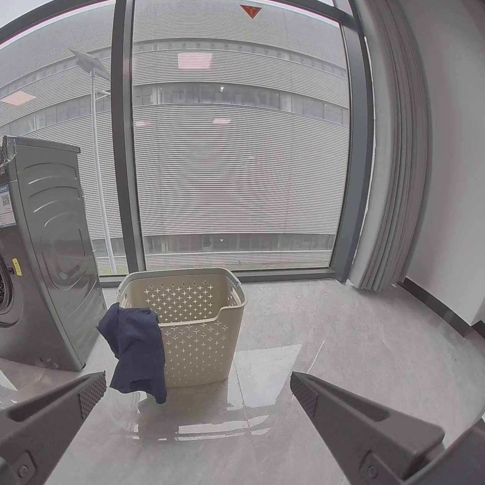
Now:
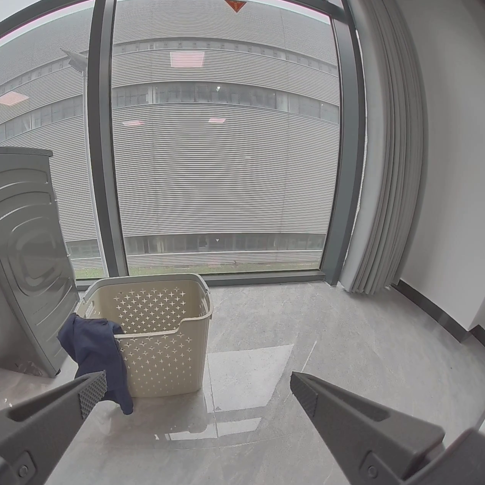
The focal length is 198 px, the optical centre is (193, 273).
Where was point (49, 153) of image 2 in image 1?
[77, 150]
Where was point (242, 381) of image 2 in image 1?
[265, 370]
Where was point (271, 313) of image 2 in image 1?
[286, 308]
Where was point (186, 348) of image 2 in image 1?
[221, 336]
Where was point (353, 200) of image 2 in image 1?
[362, 201]
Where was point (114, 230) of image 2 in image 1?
[135, 228]
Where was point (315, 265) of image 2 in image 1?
[323, 263]
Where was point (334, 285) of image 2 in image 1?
[343, 282]
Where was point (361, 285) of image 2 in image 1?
[369, 282]
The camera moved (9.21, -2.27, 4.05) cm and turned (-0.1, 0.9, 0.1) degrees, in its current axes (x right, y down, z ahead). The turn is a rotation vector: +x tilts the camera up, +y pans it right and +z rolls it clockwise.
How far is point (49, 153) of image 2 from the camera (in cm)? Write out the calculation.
In image 1: (77, 150)
Lens distortion: too large to triangulate
Depth ≈ 61.3 cm
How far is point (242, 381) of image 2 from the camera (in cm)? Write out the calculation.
In image 1: (265, 370)
Lens distortion: too large to triangulate
Depth ≈ 66.6 cm
